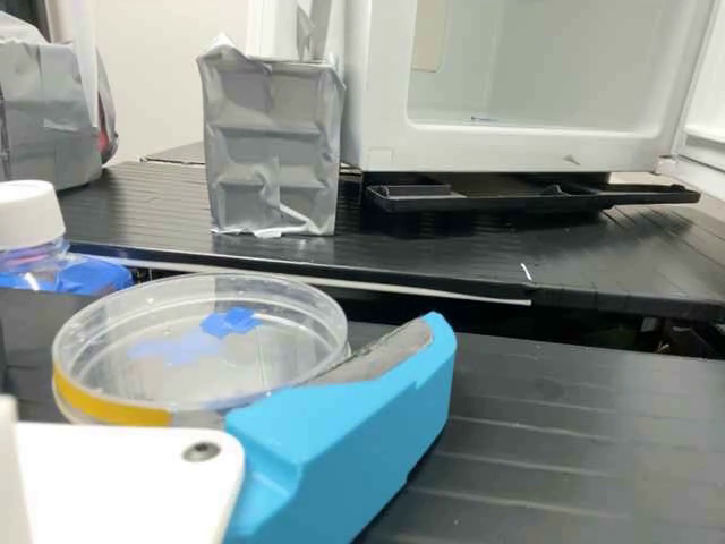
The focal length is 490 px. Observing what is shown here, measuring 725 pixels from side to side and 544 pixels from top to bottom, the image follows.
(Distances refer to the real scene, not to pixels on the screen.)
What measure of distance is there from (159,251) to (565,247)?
273 millimetres

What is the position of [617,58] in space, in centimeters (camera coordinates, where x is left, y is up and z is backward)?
(-24.8, 21.1, -49.3)

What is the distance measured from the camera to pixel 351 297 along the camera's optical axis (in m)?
0.300

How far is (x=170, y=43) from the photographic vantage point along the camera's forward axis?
0.911 m

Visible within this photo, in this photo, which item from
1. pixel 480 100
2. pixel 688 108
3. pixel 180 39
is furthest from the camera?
pixel 180 39

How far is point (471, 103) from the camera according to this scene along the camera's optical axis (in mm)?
652

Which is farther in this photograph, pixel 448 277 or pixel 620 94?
pixel 620 94

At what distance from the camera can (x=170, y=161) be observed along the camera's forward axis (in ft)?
1.870

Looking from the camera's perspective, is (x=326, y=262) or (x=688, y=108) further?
(x=688, y=108)

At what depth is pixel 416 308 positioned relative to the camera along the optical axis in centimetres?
29.6

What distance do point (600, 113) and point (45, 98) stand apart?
499 millimetres

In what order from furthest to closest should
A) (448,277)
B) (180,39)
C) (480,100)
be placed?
(180,39), (480,100), (448,277)

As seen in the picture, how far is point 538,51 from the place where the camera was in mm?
589

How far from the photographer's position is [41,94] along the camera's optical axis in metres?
0.383

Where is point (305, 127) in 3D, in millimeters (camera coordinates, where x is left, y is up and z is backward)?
(41, 95, -324)

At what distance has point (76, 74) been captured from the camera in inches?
16.24

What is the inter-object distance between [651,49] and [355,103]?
0.303 metres

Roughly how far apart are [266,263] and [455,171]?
19.3 cm

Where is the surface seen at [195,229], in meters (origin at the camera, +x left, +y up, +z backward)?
(0.124, 0.031, -0.358)

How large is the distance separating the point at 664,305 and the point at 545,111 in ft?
1.187

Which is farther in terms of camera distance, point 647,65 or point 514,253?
point 647,65

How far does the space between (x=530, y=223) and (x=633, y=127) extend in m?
0.171

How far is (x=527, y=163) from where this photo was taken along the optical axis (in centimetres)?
41.4
